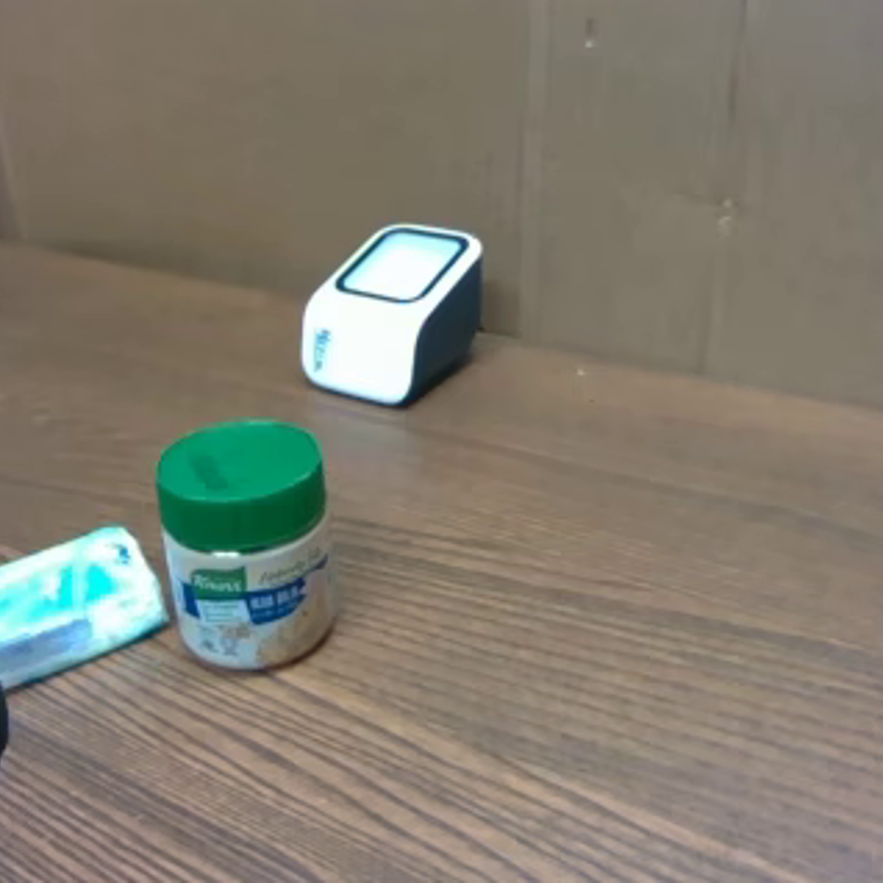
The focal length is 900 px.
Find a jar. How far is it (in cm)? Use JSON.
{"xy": [240, 470], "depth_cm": 35.4}
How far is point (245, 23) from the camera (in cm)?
74.7
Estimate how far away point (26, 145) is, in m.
0.964
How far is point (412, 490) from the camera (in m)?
0.501
